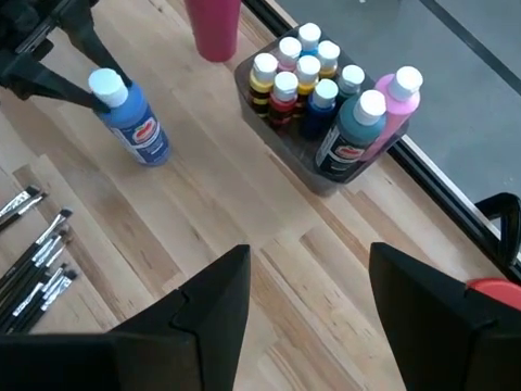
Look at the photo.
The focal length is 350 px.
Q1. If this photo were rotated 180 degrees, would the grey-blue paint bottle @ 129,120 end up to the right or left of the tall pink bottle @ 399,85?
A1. Right.

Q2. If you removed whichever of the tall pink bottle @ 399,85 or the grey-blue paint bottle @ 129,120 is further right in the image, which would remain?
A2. The grey-blue paint bottle.

